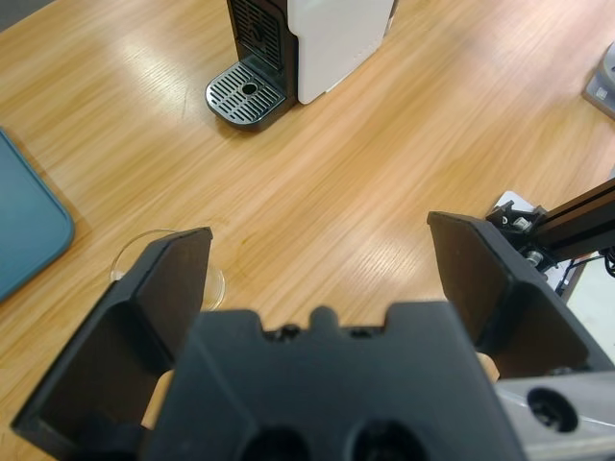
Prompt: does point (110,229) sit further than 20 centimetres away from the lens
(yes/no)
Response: Yes

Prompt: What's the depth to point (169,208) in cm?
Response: About 32.3 centimetres

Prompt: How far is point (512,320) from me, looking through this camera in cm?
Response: About 7.8 centimetres

